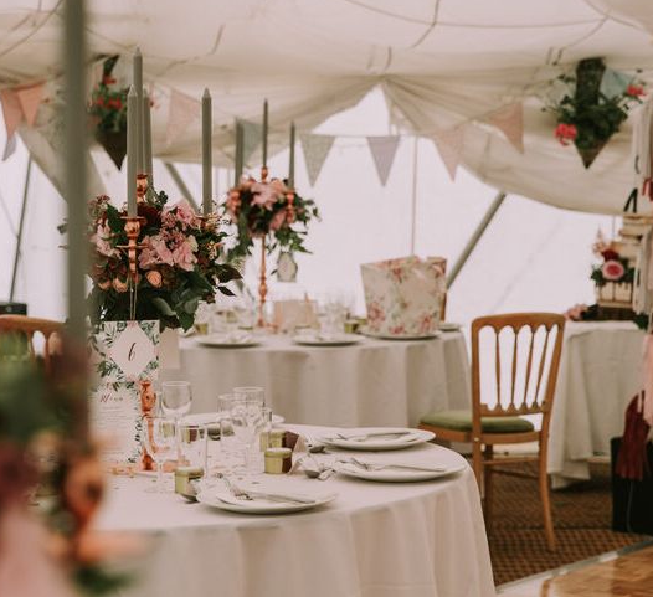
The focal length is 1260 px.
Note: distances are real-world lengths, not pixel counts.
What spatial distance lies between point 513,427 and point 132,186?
322 centimetres

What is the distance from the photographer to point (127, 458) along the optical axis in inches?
106

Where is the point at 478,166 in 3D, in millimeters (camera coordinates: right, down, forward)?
(1032, -894, 8563)

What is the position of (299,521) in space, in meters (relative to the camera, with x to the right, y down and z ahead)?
(-0.05, 0.40, 2.23)

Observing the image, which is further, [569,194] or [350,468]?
[569,194]

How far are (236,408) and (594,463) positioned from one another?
17.0ft

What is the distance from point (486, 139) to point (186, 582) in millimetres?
6719

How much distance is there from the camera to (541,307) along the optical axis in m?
9.49

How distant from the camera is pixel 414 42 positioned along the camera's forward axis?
25.3 ft

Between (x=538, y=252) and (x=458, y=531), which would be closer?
(x=458, y=531)

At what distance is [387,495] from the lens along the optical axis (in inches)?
95.0

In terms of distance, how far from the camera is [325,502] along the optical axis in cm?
227

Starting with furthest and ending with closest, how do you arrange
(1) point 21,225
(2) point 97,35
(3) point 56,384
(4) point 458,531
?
(1) point 21,225 > (2) point 97,35 > (4) point 458,531 > (3) point 56,384

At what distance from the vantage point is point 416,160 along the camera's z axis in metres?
8.96

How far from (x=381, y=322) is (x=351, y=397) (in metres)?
0.51

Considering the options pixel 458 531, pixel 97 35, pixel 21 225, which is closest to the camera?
pixel 458 531

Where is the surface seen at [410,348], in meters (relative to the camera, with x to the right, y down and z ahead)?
(0.37, 0.22, 5.50)

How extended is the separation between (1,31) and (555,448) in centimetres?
378

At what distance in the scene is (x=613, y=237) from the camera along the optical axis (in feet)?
29.0

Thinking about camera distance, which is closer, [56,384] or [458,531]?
[56,384]

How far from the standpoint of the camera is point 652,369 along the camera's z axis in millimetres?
5161

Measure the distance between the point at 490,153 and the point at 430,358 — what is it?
10.7 ft

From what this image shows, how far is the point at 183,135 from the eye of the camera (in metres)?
8.44
